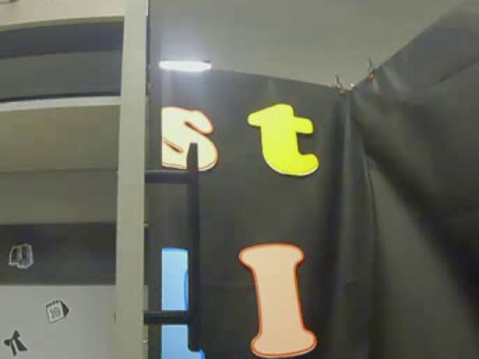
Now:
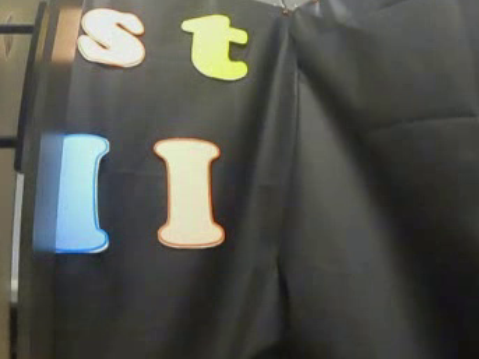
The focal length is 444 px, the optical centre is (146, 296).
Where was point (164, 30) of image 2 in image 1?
[231, 126]
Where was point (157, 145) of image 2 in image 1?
[242, 254]
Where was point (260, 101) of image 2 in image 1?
[334, 193]
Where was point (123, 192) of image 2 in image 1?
[215, 305]
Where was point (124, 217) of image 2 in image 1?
[218, 331]
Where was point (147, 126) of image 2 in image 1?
[231, 233]
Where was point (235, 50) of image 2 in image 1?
[303, 142]
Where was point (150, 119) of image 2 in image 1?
[232, 225]
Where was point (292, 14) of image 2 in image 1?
[350, 95]
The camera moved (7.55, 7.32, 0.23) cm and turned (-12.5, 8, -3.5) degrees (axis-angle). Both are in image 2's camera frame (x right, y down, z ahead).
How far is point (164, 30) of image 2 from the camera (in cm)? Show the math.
In image 1: (231, 126)
Lens distortion: too large to triangulate
Depth by eye ≈ 100.8 cm
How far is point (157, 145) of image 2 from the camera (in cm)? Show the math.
In image 1: (242, 254)
Lens distortion: too large to triangulate
Depth by eye ≈ 99.8 cm
